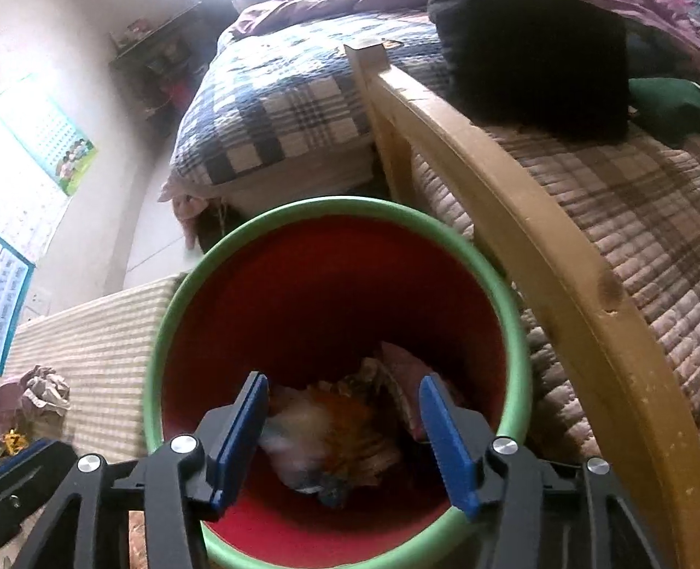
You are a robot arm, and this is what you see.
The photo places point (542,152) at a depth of 29.1 cm.
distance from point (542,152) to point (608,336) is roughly 27.7 cm
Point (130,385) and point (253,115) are 32.2 cm apart.
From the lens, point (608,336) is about 9.1 cm away.
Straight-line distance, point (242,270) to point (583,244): 23.3 cm.
